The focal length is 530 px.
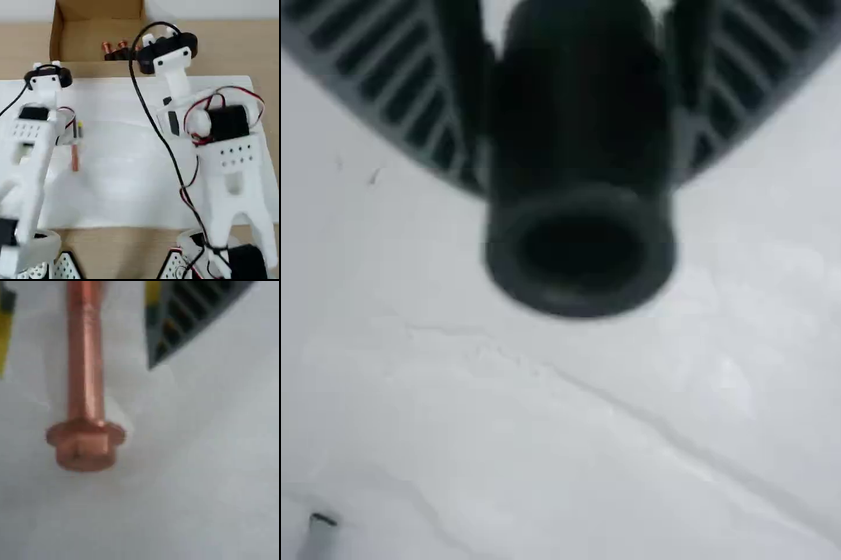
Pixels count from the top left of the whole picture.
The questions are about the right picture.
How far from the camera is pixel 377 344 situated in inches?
10.98

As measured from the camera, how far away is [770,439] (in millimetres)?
280

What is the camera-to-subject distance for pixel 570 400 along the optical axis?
28.0 cm

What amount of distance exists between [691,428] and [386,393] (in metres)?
0.16

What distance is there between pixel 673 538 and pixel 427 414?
5.54 inches

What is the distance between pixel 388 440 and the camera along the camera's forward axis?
27.7cm

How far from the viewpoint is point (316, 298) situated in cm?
27.9

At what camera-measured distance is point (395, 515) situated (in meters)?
0.27

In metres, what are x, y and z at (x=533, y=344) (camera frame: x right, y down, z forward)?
(-0.015, 0.034, 0.281)

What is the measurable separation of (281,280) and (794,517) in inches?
11.58

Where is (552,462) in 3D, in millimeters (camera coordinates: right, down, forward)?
(-5, 95, 278)

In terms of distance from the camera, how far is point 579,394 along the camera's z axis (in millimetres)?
280

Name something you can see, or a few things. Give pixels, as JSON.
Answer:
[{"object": "black sleeve", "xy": [581, 245]}]

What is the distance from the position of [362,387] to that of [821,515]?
24.4 cm

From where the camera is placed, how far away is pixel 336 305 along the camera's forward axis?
28.0 cm
